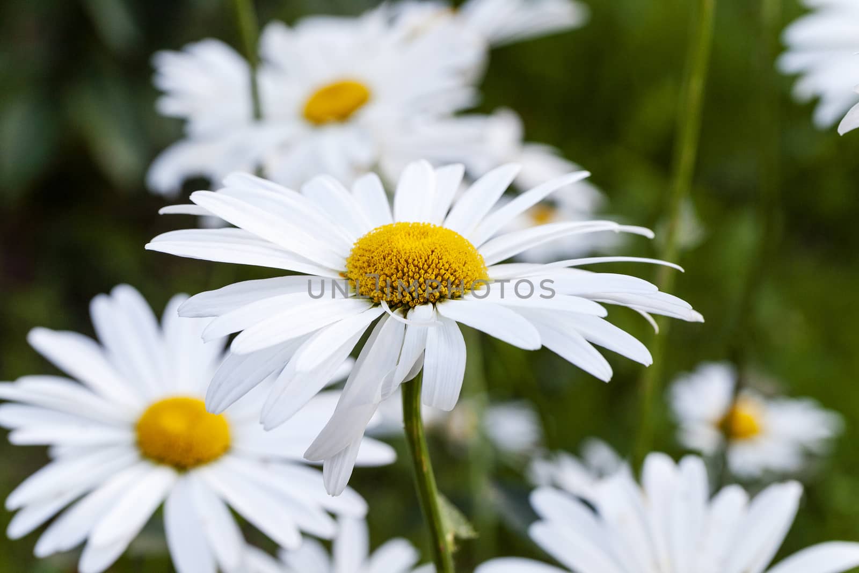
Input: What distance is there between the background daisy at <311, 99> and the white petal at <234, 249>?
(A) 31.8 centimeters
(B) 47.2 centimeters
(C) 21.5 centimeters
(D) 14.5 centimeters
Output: (D)
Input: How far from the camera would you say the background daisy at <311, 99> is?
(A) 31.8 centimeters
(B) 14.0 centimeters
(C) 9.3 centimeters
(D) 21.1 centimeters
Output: (A)
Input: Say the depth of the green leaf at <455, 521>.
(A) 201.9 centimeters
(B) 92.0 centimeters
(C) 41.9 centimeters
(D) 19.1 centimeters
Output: (D)
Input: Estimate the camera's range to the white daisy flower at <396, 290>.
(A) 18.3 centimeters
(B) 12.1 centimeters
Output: (A)
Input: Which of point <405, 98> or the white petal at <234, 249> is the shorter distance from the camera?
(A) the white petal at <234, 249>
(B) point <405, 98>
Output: (A)
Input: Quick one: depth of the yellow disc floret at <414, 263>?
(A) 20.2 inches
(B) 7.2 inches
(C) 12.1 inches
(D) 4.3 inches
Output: (B)
